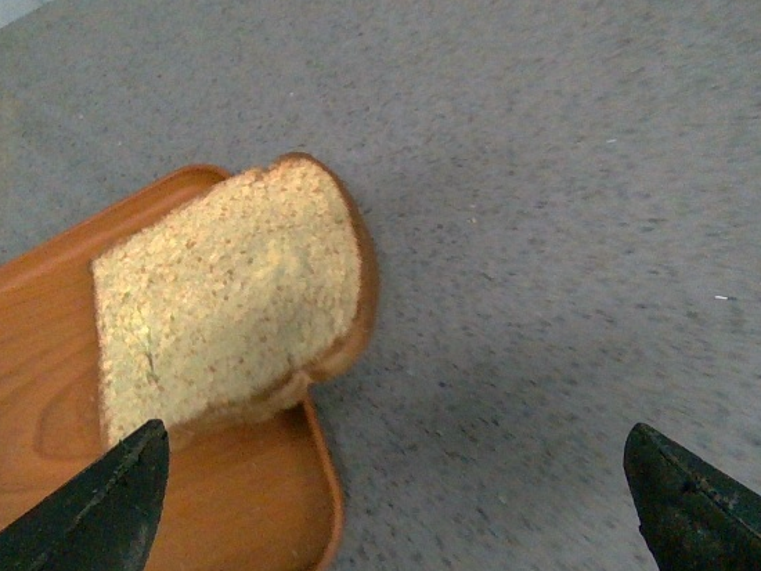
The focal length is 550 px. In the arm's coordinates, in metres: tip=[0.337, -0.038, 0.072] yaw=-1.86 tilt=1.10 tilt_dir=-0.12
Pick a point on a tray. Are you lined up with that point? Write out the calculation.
Tray: at (2, 353)
Going straight down, the gripper lands at: (473, 546)
Error right in the picture ≈ -0.249 m
Error up in the picture ≈ 0.105 m
Picture right, in the arm's axes = (cos(yaw), sin(yaw)) = (cos(-1.86), sin(-1.86)) = (-0.285, -0.958)
Picture up, in the arm's axes = (-sin(yaw), cos(yaw)) = (0.958, -0.285)
Move = error right × picture right + error up × picture up = -0.249 × (-0.285, -0.958) + 0.105 × (0.958, -0.285) = (0.172, 0.209) m
Target = tip + move = (0.337, -0.038) + (0.172, 0.209) = (0.509, 0.171) m
Distance to move = √(0.172² + 0.209²) = 0.271 m
Lined up (within 0.02 m)? 0.271 ≥ 0.02, so no
